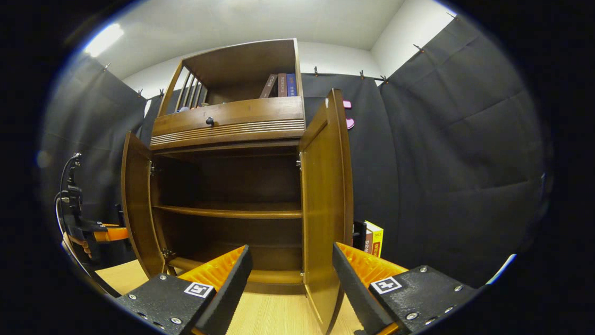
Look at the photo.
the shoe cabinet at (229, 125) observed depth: 475 millimeters
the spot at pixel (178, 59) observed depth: 1590 millimeters
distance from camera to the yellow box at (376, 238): 501 millimeters
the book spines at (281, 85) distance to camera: 742 millimeters
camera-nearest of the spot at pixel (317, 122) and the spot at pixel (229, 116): the spot at pixel (317, 122)
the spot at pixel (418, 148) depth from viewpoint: 853 millimeters
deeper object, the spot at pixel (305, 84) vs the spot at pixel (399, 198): the spot at pixel (305, 84)
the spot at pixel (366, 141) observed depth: 1063 millimeters
